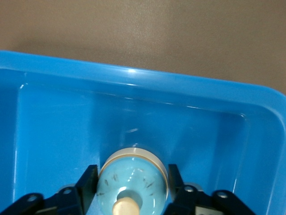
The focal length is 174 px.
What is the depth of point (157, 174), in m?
0.128
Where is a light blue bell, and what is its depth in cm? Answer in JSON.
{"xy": [133, 179], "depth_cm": 12.3}
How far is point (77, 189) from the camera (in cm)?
11.6
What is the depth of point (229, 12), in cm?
14.4
